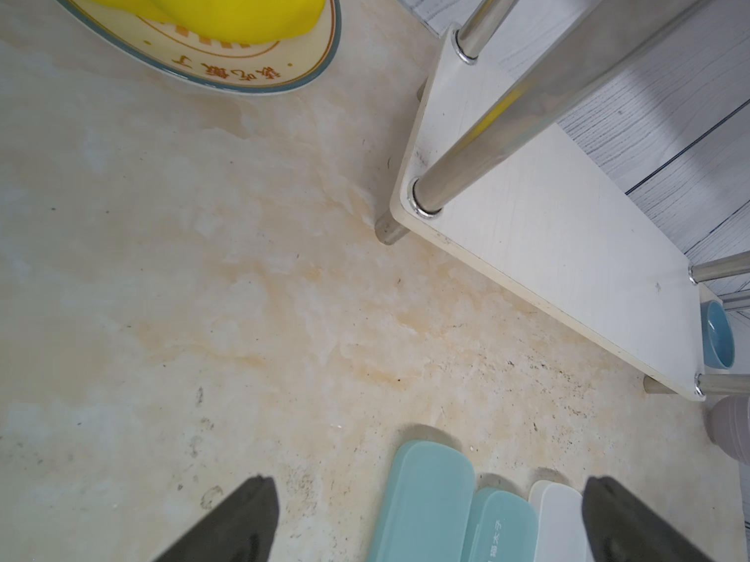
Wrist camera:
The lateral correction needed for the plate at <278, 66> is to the left.
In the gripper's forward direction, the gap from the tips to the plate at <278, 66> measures 24.0 cm.
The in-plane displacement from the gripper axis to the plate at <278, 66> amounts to 10.9 cm to the left and 12.2 cm up.
